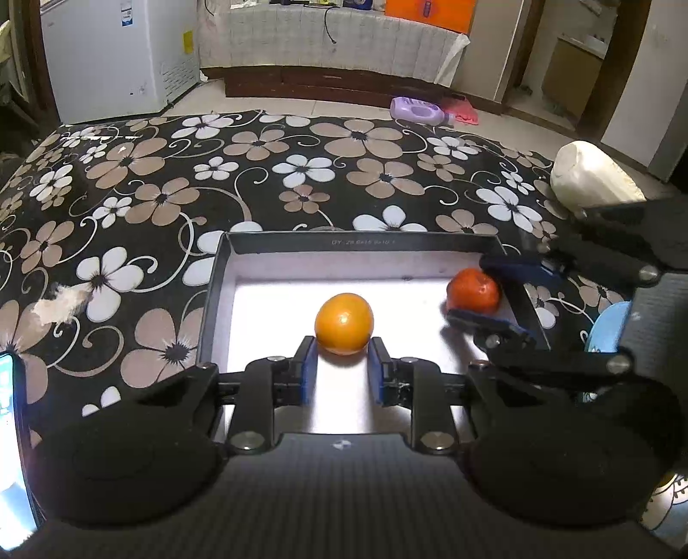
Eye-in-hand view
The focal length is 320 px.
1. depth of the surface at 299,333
182 mm
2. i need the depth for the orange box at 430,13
1102 mm
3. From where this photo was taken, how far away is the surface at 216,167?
285 mm
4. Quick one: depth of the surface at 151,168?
278 mm
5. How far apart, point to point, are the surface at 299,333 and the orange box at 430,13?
1598 mm
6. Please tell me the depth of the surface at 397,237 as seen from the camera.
185 mm
